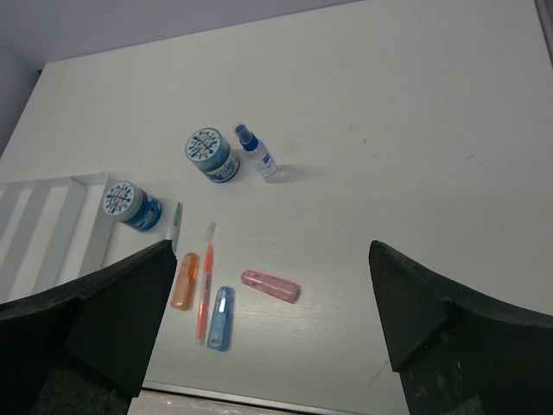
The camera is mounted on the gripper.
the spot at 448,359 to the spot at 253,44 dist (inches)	28.1
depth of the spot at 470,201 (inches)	17.5
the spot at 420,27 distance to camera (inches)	22.9
